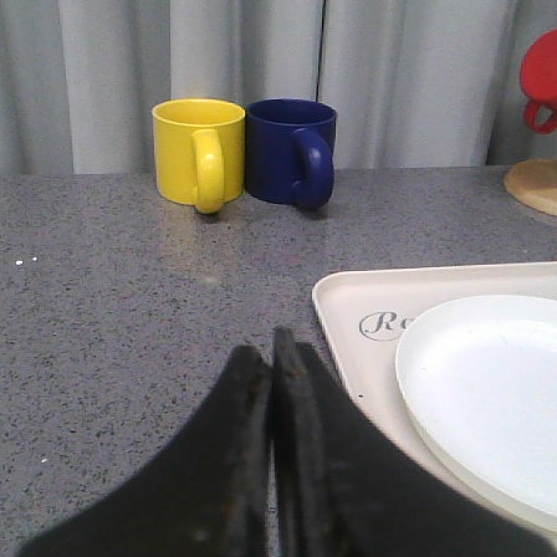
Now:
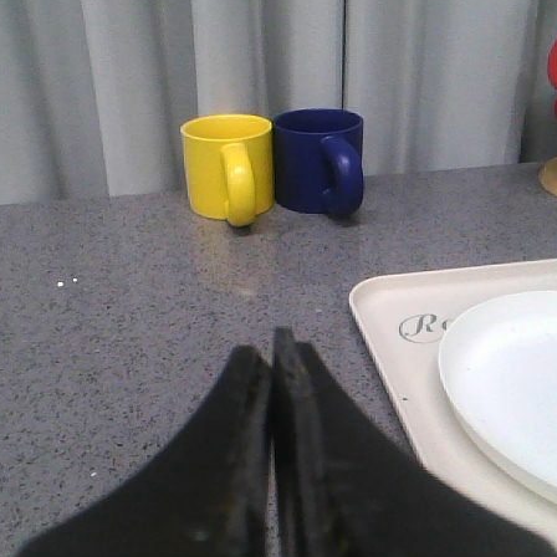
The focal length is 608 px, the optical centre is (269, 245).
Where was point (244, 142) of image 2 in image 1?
[216, 128]
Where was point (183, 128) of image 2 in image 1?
[155, 110]
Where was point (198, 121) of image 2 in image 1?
[170, 104]
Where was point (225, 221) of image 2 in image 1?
[193, 207]
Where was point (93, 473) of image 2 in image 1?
[44, 459]
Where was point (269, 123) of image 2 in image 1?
[242, 111]
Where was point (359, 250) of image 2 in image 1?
[325, 244]
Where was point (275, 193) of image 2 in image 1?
[245, 181]
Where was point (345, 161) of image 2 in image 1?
[316, 154]
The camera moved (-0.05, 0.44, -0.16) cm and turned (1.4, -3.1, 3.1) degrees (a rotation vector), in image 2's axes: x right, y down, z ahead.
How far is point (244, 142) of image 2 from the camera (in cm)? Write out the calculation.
Same point in image 1: (216, 128)
Lens distortion: small
Corrected for the turn = (216, 128) rotated by (-1.4, 3.1, -3.1) degrees = (243, 146)
Disparity in y = 146 - 142 = 4 px, too small to triangulate
Depth ≈ 55.5 cm
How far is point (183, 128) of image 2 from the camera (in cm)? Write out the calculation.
Same point in image 1: (155, 110)
Lens distortion: small
Corrected for the turn = (155, 110) rotated by (-1.4, 3.1, -3.1) degrees = (183, 132)
Disparity in y = 132 - 128 = 4 px, too small to triangulate
Depth ≈ 59.4 cm
